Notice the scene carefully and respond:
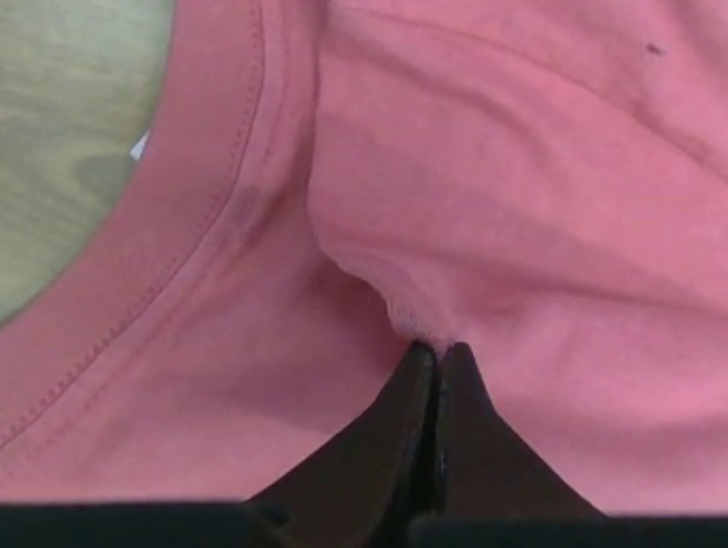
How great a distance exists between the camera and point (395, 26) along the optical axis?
0.665 feet

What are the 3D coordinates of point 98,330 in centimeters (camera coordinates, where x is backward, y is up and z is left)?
(-21.3, -1.4, 6.4)

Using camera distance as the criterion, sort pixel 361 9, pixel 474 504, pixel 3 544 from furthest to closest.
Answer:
pixel 361 9 > pixel 474 504 > pixel 3 544

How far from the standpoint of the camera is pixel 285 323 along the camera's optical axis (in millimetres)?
217

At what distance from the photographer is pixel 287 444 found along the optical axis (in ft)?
0.73

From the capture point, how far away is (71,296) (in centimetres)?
21.3

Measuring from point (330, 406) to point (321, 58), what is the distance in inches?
3.49

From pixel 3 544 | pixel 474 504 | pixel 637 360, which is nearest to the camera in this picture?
pixel 3 544

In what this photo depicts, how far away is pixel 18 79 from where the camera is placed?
0.665 feet

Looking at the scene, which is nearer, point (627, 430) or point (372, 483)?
point (372, 483)

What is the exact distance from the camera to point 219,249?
0.696ft

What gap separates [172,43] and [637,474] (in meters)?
0.17

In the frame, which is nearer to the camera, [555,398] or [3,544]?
[3,544]

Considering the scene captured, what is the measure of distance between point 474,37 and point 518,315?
7.2 centimetres

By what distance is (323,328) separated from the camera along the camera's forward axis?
217 mm

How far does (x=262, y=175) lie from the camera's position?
8.24 inches

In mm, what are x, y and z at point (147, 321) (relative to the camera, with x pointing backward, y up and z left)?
(-213, -12, 52)

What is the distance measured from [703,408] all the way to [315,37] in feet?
0.48

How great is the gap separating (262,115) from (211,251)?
0.117 ft

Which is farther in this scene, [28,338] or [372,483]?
[28,338]

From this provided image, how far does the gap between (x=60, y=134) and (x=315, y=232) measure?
2.52 inches

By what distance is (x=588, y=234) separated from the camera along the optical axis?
215 mm

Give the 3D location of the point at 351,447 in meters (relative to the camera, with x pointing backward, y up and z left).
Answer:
(-0.097, -0.020, 0.001)
